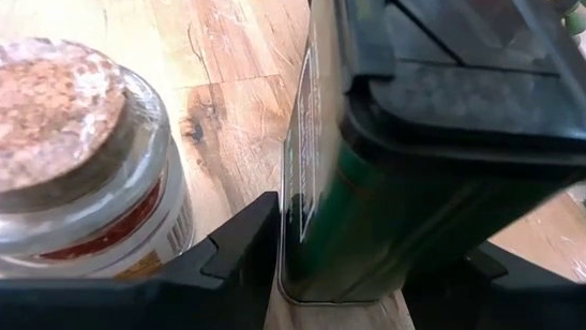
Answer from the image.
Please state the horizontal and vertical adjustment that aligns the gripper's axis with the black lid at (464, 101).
0.8 centimeters to the right and 4.7 centimeters up to line up with the black lid at (464, 101).
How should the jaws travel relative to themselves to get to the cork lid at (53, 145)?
4.5 centimeters to the left, 4.0 centimeters up and 5.0 centimeters back in the hand's frame.
